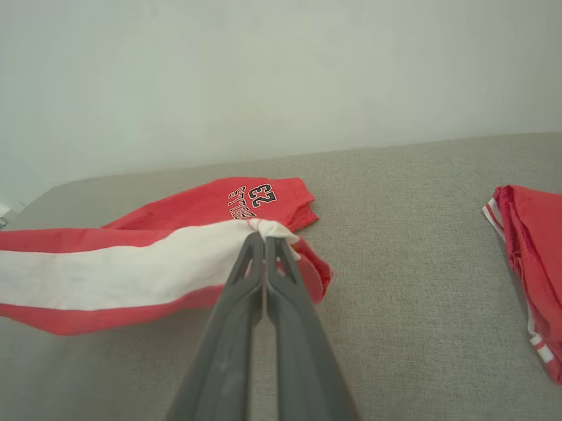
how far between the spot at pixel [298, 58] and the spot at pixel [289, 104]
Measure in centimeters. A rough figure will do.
My estimate is 9 cm.

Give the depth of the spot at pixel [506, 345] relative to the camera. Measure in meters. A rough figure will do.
0.21 m, roughly.

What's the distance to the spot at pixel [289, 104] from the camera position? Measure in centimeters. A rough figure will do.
Somewhere near 61 cm.

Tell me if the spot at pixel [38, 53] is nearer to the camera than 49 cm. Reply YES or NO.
NO

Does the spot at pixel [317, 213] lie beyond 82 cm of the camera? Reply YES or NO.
NO

